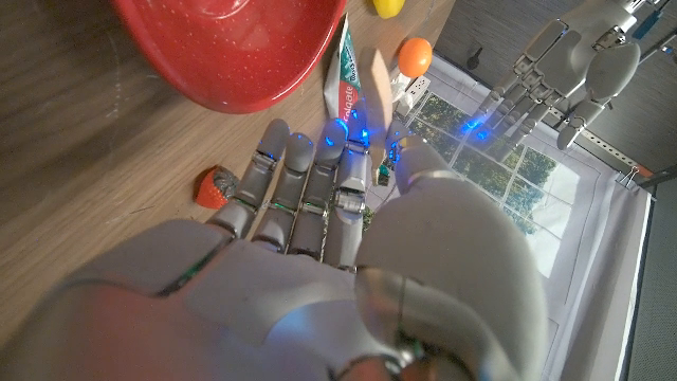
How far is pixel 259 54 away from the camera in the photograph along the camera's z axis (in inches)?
7.57

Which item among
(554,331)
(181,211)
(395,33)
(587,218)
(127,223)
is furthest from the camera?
(587,218)

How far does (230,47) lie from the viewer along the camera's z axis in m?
0.18

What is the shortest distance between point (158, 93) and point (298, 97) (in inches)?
6.84

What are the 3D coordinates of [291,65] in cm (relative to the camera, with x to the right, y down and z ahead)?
(-4.3, -10.4, 20.0)

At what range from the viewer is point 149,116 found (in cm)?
17.4

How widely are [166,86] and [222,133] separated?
0.241 ft

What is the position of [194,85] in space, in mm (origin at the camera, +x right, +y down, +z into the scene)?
(-82, -58, 131)

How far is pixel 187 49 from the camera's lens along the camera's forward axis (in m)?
0.15

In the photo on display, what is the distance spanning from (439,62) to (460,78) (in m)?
0.10

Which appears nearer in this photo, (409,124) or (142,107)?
(142,107)

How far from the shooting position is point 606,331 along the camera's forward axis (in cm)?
64.0

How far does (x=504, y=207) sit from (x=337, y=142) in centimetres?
82.7

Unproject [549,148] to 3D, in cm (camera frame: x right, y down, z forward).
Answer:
(75.3, -16.8, 86.1)

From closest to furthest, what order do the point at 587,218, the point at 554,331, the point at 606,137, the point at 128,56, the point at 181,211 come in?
the point at 128,56 → the point at 181,211 → the point at 554,331 → the point at 587,218 → the point at 606,137

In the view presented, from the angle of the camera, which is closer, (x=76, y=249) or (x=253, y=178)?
(x=253, y=178)

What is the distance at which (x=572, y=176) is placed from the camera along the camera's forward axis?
0.82 metres

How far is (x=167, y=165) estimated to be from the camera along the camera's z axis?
0.21m

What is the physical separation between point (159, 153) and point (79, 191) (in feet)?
0.17

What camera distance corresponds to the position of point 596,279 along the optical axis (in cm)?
69.7

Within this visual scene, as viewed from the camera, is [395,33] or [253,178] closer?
[253,178]

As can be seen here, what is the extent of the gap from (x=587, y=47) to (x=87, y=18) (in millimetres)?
492

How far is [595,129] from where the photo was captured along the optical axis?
5.429 feet
